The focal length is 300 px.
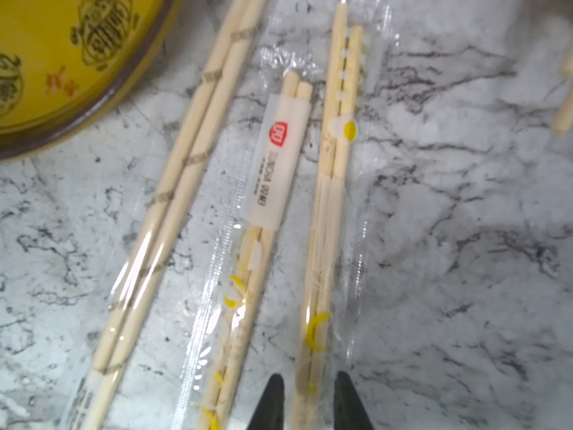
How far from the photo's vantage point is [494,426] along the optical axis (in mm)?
99

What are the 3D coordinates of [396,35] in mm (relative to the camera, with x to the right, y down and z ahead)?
(34, -51, 91)

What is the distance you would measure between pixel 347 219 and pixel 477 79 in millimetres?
56

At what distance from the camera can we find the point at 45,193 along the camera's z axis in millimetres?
113

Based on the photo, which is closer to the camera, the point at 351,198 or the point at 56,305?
the point at 351,198

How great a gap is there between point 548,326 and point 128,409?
0.152m

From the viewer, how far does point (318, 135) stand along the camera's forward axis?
97 millimetres

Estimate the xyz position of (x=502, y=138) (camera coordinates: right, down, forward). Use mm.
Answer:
(67, -22, 89)

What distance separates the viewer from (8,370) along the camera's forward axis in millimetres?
124

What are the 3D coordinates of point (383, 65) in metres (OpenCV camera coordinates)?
(0.030, -0.043, 0.092)

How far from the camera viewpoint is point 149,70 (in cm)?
10.3

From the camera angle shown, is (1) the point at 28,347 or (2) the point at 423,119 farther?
(1) the point at 28,347

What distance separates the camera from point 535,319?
9.3cm

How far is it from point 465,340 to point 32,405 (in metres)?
0.164

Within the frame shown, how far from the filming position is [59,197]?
112 millimetres

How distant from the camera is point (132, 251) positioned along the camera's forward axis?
109 millimetres

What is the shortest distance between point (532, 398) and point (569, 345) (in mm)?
21

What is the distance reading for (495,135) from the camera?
0.089m

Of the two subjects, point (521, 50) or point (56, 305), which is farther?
point (56, 305)

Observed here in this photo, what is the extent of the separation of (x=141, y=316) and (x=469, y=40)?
0.137 metres

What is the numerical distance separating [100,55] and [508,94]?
0.407ft
